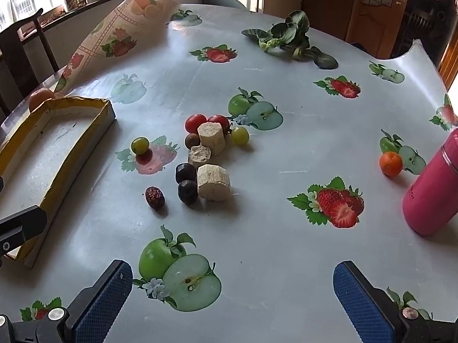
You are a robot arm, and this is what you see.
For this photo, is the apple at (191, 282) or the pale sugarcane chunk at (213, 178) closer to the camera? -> the apple
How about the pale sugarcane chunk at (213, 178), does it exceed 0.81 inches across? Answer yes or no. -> yes
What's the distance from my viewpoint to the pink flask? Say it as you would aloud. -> nine inches
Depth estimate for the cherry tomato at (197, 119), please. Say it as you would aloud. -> thirteen inches
